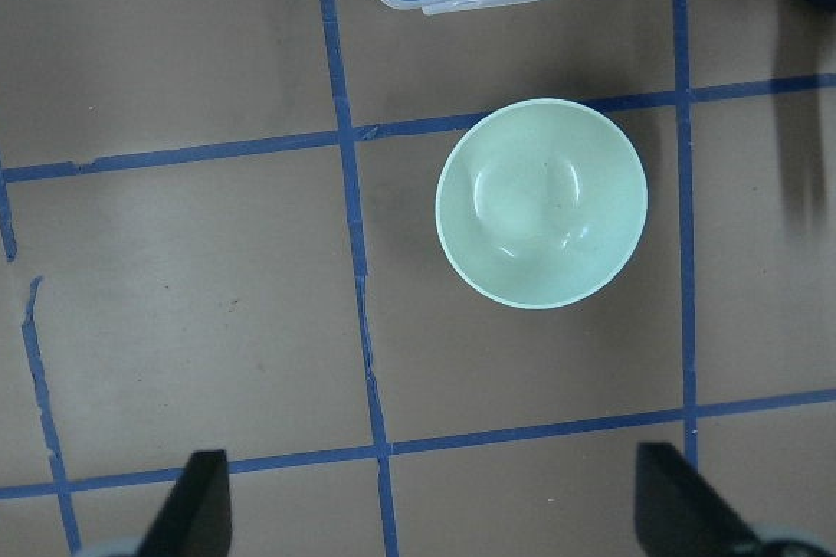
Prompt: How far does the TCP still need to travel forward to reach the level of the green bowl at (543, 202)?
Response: approximately 32 centimeters

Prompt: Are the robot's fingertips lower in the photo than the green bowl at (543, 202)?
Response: yes

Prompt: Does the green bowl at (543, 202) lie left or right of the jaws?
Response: right

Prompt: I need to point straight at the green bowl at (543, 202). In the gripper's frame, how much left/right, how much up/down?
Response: right 10 centimeters / up 4 centimeters

